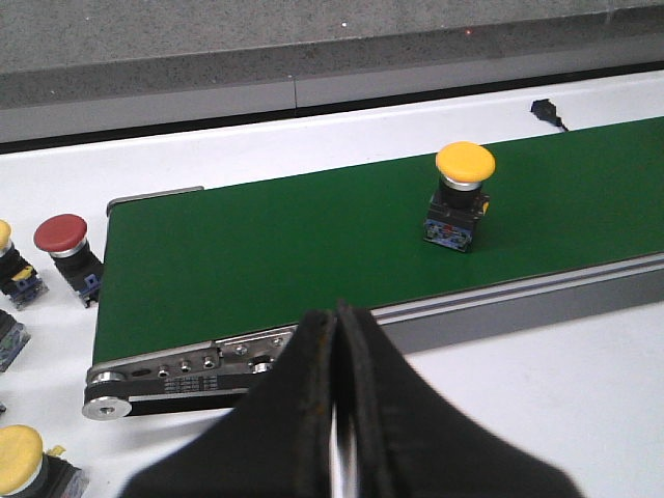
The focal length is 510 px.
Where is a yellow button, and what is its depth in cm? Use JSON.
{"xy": [464, 161], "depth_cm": 32.8}
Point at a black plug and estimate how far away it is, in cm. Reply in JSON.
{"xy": [543, 109], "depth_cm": 59.9}
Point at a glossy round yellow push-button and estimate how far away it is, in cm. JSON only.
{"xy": [5, 230], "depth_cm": 39.8}
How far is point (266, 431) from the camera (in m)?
0.068
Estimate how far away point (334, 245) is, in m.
0.386
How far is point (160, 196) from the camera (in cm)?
42.6
